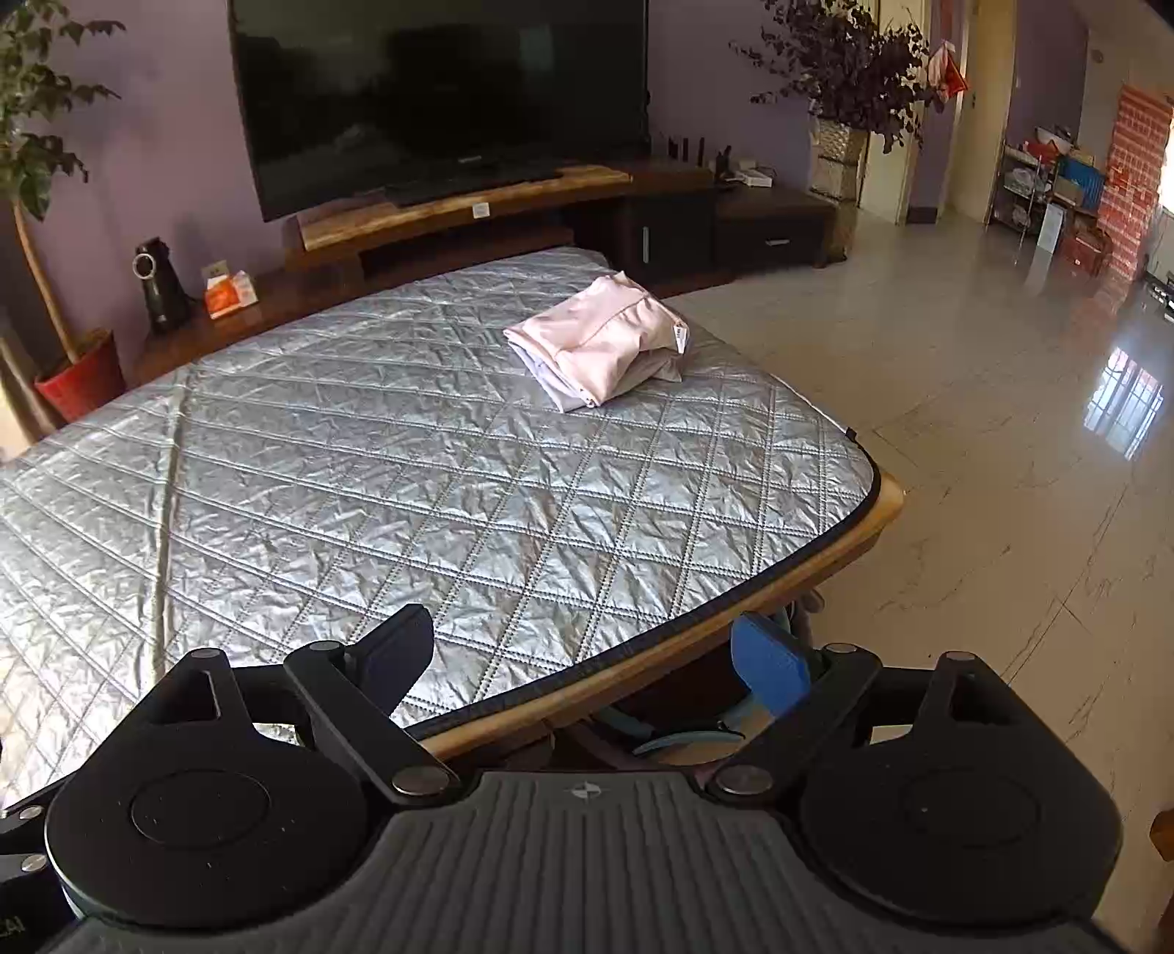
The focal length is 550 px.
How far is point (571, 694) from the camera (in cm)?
32.4
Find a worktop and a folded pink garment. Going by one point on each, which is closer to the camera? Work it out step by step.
Worktop: at (866, 514), depth ~ 41.7 cm
Folded pink garment: at (604, 348), depth ~ 49.5 cm
Comparison: 41.7 < 49.5
Answer: worktop
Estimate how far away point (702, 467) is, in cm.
45.7
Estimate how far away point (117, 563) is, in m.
0.386
